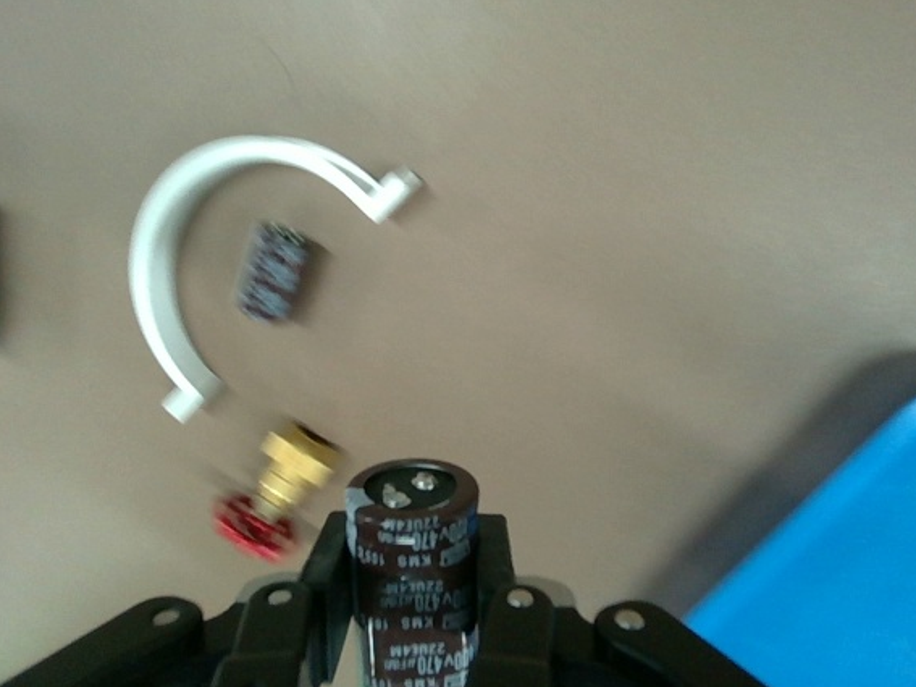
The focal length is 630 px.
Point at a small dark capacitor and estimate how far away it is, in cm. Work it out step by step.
Position in the image: (275, 270)
Opposite edges: (259, 318), (287, 229)
Size in the image = √((287 - 259)² + (318 - 229)²) = 93 px
Physical size ≈ 5.0 cm
Distance from the camera = focal length · physical size / size in the image = 630 · 5.0 / 93 = 33.9 cm
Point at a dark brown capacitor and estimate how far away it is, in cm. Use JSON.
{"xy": [414, 553], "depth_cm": 13.3}
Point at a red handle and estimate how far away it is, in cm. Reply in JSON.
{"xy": [257, 529], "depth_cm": 36.8}
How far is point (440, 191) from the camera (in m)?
0.326
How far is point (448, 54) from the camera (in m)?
0.307
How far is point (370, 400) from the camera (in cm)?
36.7
